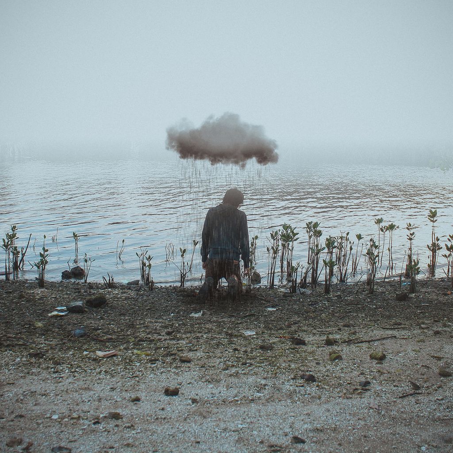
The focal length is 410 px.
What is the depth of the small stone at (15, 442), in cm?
391.2
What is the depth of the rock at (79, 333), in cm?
672.7
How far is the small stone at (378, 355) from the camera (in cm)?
582.4
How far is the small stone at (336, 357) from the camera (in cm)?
581.6
